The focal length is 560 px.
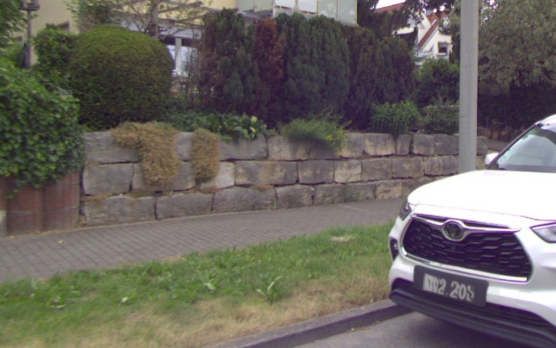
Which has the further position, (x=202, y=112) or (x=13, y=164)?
(x=202, y=112)

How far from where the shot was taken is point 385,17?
29.4 meters

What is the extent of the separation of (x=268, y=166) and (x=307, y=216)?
4.17ft

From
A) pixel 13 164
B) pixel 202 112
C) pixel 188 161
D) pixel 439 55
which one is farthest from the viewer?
pixel 439 55

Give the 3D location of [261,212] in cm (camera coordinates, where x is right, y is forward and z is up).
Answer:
(-24, 903, -57)

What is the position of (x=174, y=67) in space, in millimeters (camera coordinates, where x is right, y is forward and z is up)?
(-1638, 9200, 1637)

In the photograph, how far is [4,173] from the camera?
7.18m

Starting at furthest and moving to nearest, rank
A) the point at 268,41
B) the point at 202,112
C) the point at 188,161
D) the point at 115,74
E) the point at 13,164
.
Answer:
1. the point at 268,41
2. the point at 202,112
3. the point at 188,161
4. the point at 115,74
5. the point at 13,164

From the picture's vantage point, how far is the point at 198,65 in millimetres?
9345

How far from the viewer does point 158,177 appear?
8.35 m

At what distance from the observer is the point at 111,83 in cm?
820

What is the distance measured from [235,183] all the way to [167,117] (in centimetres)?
144

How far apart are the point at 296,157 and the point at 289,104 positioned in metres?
0.92

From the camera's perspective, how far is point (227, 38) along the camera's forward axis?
928 cm

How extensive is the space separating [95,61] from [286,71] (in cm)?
318

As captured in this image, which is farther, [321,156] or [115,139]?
[321,156]

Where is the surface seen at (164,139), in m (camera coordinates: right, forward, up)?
(-1.62, 8.48, 0.49)

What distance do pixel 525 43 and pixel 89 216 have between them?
27.0 ft

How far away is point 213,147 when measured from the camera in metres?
8.83

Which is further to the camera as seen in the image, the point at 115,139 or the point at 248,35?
the point at 248,35

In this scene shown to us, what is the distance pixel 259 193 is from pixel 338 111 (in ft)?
8.09

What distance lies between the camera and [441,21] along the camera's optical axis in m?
10.6

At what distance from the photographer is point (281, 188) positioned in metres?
9.49
